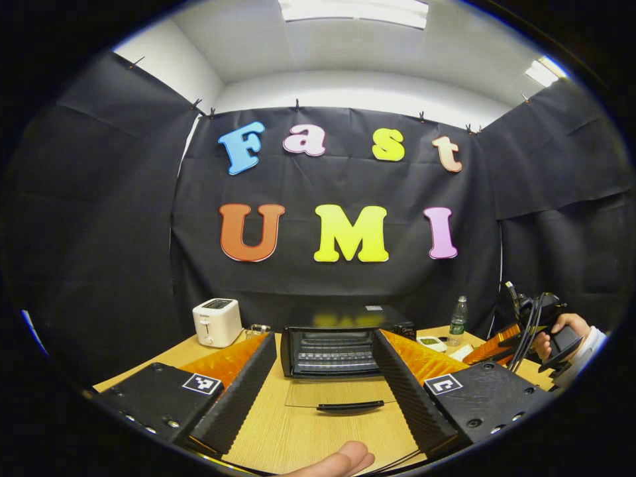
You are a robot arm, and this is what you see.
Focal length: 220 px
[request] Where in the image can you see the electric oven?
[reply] [338, 348]
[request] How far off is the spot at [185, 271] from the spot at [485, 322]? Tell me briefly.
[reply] Estimated: 161.2 cm.
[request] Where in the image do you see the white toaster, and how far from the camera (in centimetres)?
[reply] [216, 321], 56.7 cm
